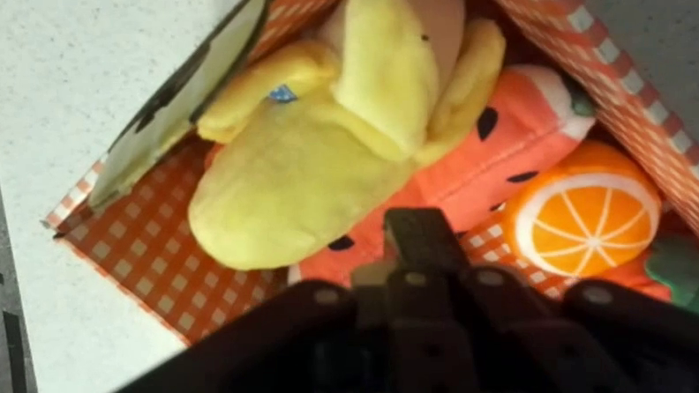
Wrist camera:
**Question:** Give a pixel on the watermelon-slice plushie, and its distance along the optical axis in centimeters.
**Answer:** (465, 181), 23.2 centimetres

**Question:** Quick check: how far is pixel (403, 55) from the banana plushie at (324, 150), in centimeters? Leave out the unit.
**Answer:** 3.9

**Question:** What's the z-distance of pixel (381, 1) from the camera, in centimeters? Leave out the unit.
**Answer:** 16.5

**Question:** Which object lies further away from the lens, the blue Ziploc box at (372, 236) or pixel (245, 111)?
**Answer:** Not in view.

**Question:** Who is nearer to the camera, pixel (178, 375) or pixel (299, 289)?
**Answer:** pixel (178, 375)

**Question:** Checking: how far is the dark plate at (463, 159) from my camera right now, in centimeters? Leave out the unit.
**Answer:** Can't see any dark plate.

**Question:** Give a pixel on a red-and-green toy, and its distance along the optical axis in centimeters.
**Answer:** (692, 278), 25.5 centimetres

